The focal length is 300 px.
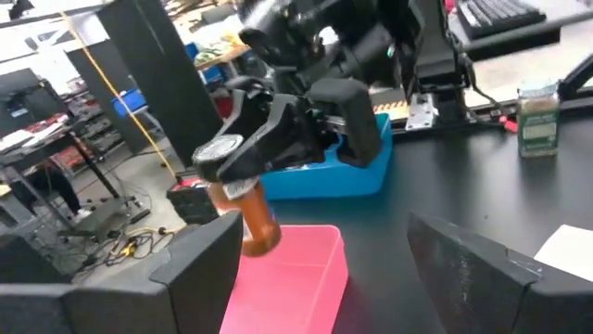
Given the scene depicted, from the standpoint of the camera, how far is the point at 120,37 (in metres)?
2.751

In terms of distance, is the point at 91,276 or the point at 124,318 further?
the point at 91,276

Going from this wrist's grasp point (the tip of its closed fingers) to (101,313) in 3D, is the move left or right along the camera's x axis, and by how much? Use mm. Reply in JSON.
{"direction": "left", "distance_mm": 38}

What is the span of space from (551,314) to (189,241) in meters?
0.078

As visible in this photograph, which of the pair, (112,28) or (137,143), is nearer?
(112,28)

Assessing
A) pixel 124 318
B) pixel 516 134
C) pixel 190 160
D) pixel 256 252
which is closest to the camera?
pixel 124 318

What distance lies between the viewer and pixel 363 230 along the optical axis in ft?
1.423

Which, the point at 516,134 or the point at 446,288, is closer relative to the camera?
the point at 446,288

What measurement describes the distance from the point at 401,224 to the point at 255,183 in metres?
0.254

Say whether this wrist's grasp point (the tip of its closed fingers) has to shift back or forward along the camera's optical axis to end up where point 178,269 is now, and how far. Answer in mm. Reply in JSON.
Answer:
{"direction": "back", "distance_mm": 46}

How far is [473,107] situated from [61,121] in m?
3.115

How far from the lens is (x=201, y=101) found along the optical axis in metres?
2.767

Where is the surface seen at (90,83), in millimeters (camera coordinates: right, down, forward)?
(-2597, -1078, 3694)

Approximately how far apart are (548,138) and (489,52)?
0.468 metres

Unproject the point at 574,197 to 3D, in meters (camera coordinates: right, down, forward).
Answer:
(0.327, 0.032, 0.353)

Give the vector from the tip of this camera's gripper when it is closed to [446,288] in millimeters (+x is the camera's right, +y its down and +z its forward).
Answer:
(31, 14, -26)

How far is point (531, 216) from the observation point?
352 millimetres

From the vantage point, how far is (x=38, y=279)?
2.002 meters

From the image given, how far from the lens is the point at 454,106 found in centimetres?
54.8

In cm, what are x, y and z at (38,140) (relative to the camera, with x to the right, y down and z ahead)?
(-215.4, -24.2, 245.2)

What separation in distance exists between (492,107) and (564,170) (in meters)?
0.205

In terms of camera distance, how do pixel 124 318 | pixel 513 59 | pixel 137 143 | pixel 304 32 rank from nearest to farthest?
pixel 124 318
pixel 304 32
pixel 513 59
pixel 137 143

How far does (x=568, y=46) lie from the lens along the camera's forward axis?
2.404 feet

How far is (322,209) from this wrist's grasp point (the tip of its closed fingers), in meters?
0.405

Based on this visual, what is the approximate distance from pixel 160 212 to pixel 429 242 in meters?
3.043

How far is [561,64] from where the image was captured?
0.685 meters

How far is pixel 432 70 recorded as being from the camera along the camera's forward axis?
1.664 ft
